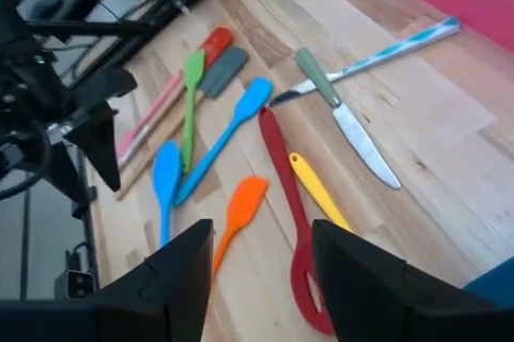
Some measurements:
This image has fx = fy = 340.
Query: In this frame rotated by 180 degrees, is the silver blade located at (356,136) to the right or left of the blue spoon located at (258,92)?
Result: left
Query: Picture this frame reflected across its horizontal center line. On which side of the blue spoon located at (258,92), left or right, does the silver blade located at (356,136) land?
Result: right
